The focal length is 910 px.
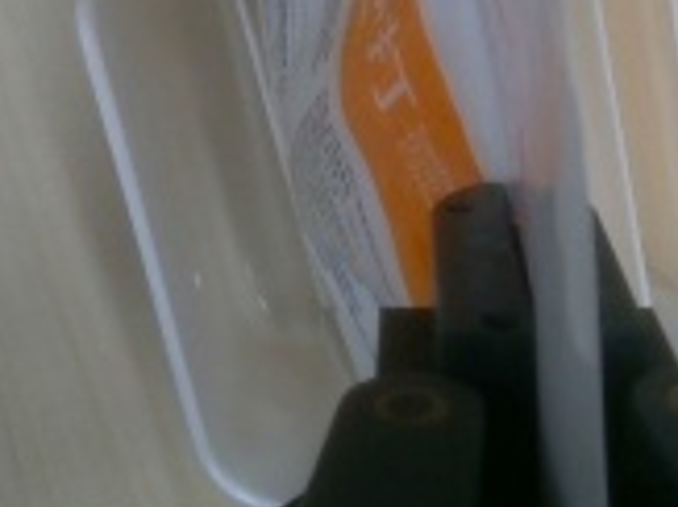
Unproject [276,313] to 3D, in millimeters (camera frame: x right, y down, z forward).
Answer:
(-19, 19, 296)

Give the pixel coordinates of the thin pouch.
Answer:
(376, 10)

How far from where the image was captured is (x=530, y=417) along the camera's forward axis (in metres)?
0.081

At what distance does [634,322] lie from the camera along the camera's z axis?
0.083m

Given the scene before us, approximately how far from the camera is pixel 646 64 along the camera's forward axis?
266mm

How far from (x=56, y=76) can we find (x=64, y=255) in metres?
0.055

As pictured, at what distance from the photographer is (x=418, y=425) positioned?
7.1cm

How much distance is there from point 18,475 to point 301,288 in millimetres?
109

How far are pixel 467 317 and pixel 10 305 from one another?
0.764 ft

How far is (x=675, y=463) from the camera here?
0.064 m

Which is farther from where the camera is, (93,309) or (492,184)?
(93,309)

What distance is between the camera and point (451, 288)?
8.9 cm

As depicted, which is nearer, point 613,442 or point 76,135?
point 613,442

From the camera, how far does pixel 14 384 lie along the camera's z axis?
0.296 metres

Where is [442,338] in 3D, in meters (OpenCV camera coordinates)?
(0.010, 0.008, 0.083)

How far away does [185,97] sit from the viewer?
27.3 centimetres

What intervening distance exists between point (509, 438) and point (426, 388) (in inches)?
0.41
